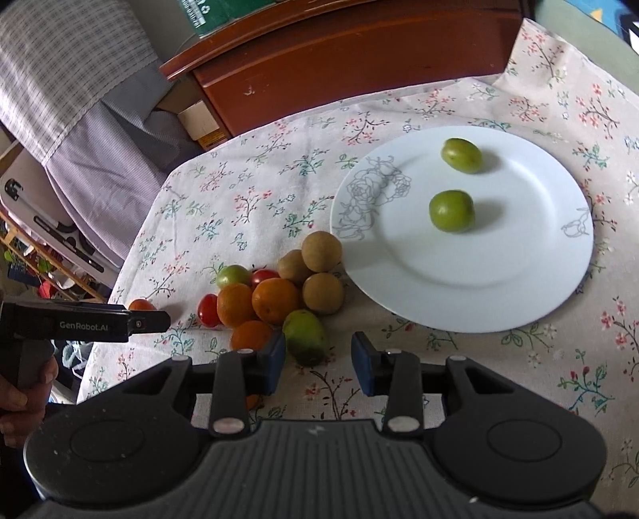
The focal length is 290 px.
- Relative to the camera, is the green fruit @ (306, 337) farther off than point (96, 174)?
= no
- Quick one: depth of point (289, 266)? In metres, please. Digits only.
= 0.208
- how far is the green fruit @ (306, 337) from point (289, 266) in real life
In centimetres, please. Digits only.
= 5.7
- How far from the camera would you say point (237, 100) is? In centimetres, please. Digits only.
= 35.3
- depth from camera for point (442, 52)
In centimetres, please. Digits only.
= 26.5
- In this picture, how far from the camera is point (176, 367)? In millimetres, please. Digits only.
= 80
